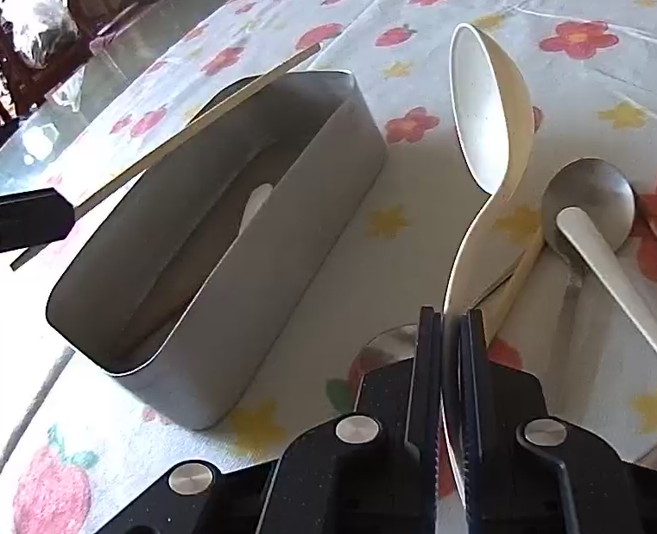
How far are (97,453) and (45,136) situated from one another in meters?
0.60

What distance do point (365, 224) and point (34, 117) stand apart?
0.81m

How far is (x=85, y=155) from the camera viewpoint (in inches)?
21.64

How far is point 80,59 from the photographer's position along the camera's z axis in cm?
171.3

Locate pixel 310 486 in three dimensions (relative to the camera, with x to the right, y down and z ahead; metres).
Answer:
(-0.004, 0.031, 0.072)

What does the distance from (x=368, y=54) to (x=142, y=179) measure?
0.714 feet

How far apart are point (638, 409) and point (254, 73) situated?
44.2 cm

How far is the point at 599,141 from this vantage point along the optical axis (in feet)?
0.81

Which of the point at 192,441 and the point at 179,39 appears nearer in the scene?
the point at 192,441

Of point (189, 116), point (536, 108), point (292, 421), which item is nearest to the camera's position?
point (292, 421)

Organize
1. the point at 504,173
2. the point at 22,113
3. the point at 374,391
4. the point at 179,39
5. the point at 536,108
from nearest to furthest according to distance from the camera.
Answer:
the point at 374,391, the point at 504,173, the point at 536,108, the point at 179,39, the point at 22,113

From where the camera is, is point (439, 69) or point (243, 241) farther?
point (439, 69)

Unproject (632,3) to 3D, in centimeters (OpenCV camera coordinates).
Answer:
(22.2, -19.7, 31.5)

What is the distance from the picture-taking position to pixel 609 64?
282mm

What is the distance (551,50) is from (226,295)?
0.27m

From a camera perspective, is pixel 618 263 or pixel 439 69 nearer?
pixel 618 263

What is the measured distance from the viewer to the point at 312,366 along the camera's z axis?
0.24 m

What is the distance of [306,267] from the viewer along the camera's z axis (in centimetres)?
26.8

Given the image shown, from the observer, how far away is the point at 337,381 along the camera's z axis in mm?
229

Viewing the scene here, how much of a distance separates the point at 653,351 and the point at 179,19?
0.86 metres

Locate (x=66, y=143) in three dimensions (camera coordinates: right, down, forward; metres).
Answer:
(-0.349, -0.145, 0.623)

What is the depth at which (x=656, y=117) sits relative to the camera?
0.782 feet

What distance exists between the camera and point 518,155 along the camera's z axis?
0.14 meters
